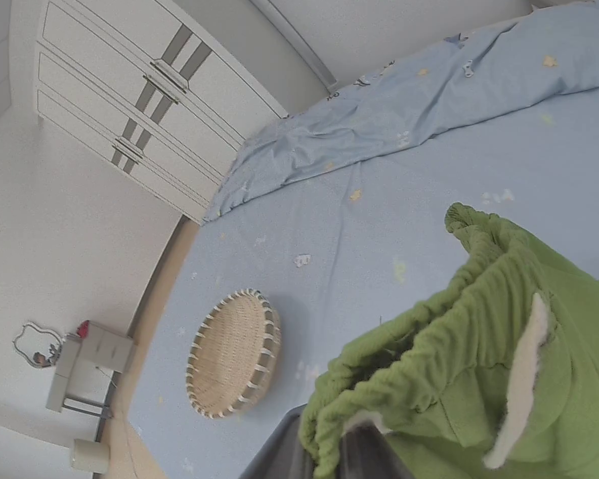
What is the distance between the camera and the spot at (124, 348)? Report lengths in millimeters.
roughly 2498 mm

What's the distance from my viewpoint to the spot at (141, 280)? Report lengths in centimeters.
roughly 306.2 cm

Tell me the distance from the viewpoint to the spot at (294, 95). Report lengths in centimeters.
roughly 129.4 cm

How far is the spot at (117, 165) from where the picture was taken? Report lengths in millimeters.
roughly 1881 mm

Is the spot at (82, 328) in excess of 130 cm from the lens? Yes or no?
yes

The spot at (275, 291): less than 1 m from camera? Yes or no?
yes

